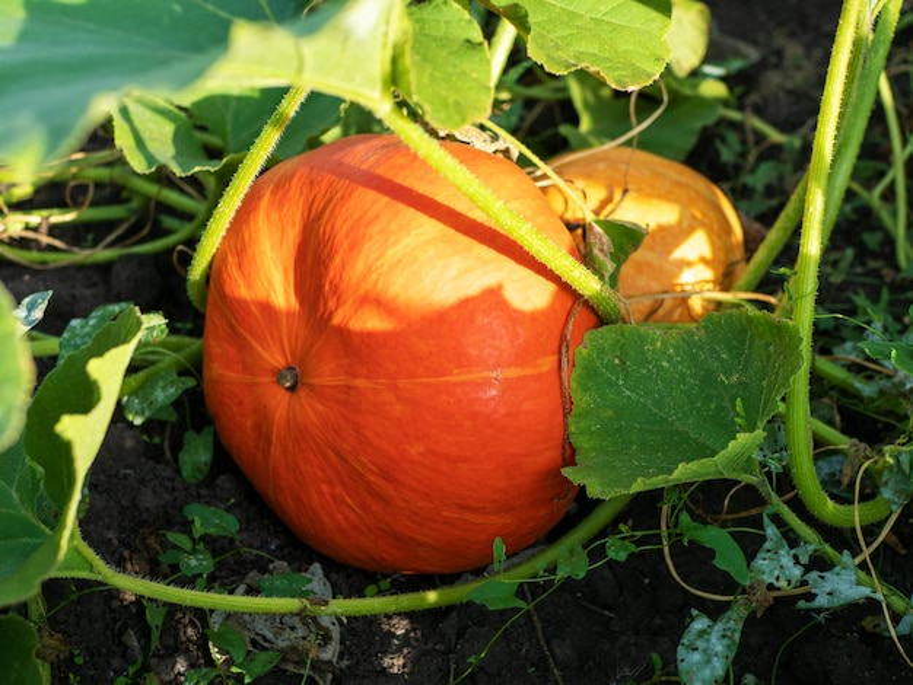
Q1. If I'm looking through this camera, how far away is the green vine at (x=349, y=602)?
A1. Approx. 1134 mm

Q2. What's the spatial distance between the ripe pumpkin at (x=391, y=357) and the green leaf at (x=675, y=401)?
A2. Approx. 183 mm

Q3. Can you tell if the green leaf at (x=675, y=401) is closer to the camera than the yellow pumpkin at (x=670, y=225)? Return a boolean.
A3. True

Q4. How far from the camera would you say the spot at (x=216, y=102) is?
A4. Approx. 1313 mm

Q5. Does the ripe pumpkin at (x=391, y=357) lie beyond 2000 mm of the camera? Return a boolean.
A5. False

